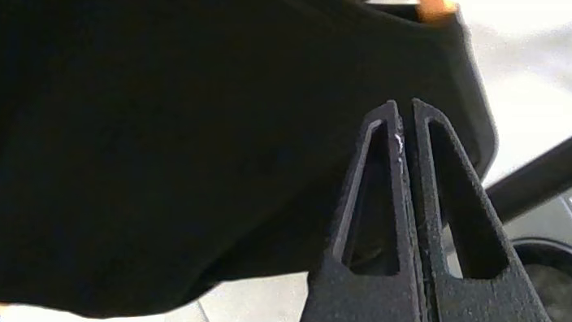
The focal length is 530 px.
Which is at a greater distance from the camera, the surface at (507, 56) or the surface at (500, 190)?
A) the surface at (507, 56) B) the surface at (500, 190)
B) the surface at (500, 190)
please estimate depth for the surface at (564, 291)
A) 0.7 m B) 1.4 m
B) 1.4 m
How far away from the viewer does the surface at (249, 314) sit?
A) 0.9 m B) 1.6 m C) 2.8 m D) 4.9 m
B) 1.6 m
For this image, determine the depth of the surface at (493, 93).
A) 0.3 m B) 3.1 m C) 1.5 m D) 0.7 m
C) 1.5 m
